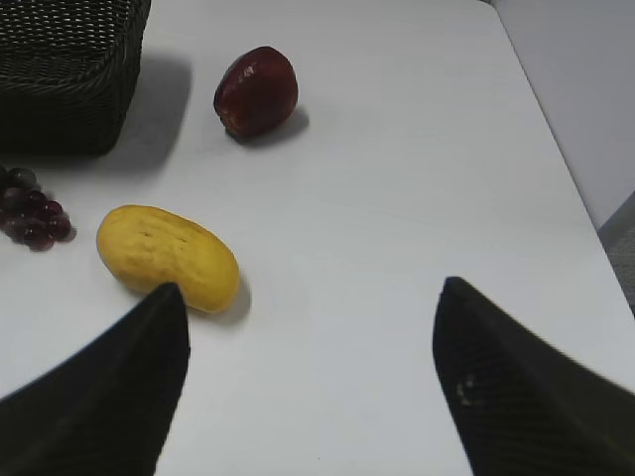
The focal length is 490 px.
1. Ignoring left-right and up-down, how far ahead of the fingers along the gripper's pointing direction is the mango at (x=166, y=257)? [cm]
Approximately 20.3 centimeters
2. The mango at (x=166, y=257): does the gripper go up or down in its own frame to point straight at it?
Down
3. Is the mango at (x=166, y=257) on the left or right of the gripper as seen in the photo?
Left
